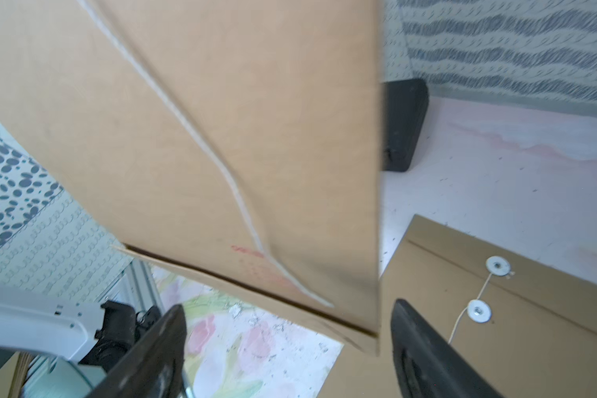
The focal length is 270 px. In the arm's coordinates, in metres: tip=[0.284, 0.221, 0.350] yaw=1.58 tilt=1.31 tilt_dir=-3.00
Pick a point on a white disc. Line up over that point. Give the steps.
White disc: at (479, 311)
Spot straight below the gripper: below the picture
Offset right in the picture ≈ 0.104 m
Offset up in the picture ≈ 0.091 m
Picture right, in the arm's axes = (cos(yaw), sin(yaw)) = (cos(1.58), sin(1.58)) = (-0.009, 1.000)
Picture up, in the arm's axes = (-sin(yaw), cos(yaw)) = (-1.000, -0.009)
Move = offset right * picture right + offset up * picture up = 0.104 * (-0.009, 1.000) + 0.091 * (-1.000, -0.009) = (-0.092, 0.103) m
Target = tip + move = (0.284, 0.221) + (-0.092, 0.103) = (0.192, 0.324) m
Distance to move = sqrt((-0.092)^2 + 0.103^2) = 0.138 m
Lined up already (within 0.02 m)? 0.138 >= 0.02, so no
